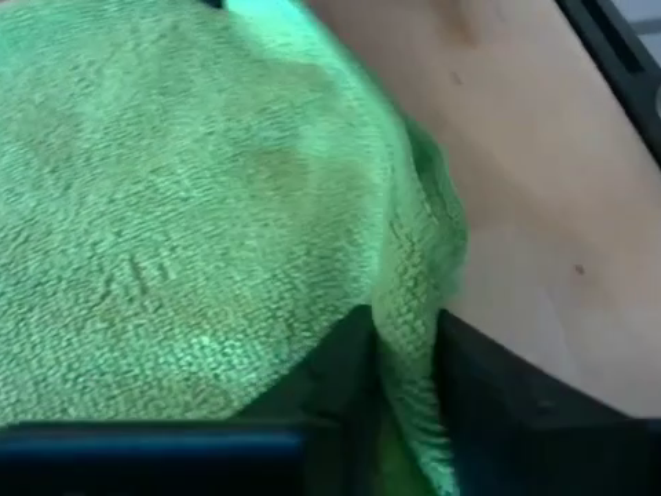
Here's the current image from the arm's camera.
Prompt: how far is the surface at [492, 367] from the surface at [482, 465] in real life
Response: 1.5 cm.

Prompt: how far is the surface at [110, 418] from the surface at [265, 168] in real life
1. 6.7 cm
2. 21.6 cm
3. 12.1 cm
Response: 1

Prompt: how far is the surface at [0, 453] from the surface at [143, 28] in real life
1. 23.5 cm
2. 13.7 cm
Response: 2

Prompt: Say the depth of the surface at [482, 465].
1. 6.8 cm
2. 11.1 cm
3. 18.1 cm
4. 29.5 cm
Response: 1

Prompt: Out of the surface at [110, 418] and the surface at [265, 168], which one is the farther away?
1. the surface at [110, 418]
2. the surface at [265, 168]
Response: 2

